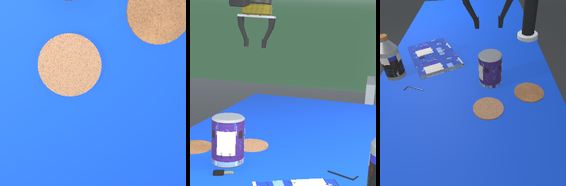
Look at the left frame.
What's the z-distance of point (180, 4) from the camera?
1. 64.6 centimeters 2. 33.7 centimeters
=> 2. 33.7 centimeters
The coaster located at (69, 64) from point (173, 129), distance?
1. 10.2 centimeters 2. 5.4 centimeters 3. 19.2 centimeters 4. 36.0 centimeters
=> 3. 19.2 centimeters
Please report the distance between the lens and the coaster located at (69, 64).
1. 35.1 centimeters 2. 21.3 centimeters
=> 1. 35.1 centimeters
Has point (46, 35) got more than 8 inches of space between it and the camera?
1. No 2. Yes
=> 2. Yes
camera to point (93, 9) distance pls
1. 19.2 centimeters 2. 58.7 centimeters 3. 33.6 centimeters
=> 3. 33.6 centimeters
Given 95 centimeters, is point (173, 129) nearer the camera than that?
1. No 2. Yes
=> 2. Yes
